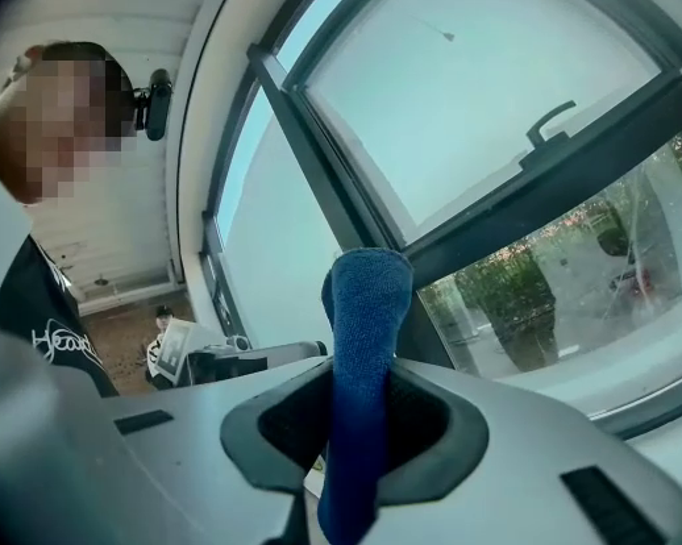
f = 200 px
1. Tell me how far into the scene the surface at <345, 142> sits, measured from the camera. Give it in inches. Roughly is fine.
21 in.
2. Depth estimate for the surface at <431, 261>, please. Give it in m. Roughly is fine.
0.41 m.
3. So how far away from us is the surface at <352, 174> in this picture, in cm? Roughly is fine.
51 cm.
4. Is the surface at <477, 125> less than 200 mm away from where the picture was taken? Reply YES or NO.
NO.
